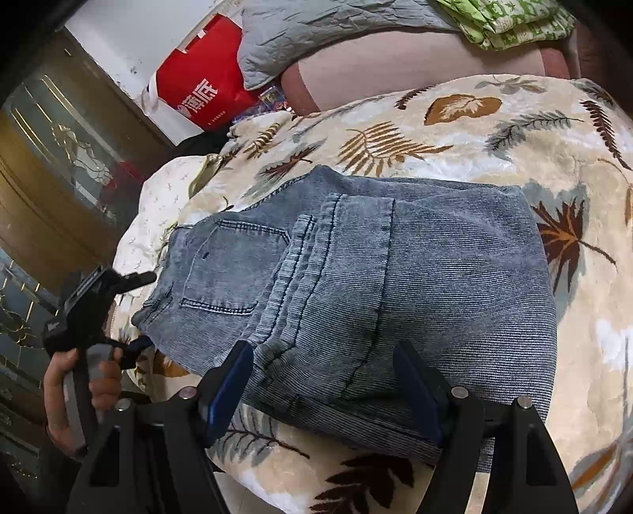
Estimate the distance from the camera to the surface at (364, 166). I need it in mm. Digits only. Answer: 278
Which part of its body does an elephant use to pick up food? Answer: Its trunk
How far is the surface at (355, 201) from the leaf-print blanket at (494, 131) (mm)? Digits only. Answer: 221
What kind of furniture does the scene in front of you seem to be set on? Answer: A bed
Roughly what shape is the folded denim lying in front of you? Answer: Roughly rectangular
distance from camera to the surface at (355, 201) (mm)? Digits only. Answer: 204
I wonder if the leaf-print blanket at (494, 131) is further away from the camera than the surface at (171, 141). Answer: no
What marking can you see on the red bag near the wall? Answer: White lettering
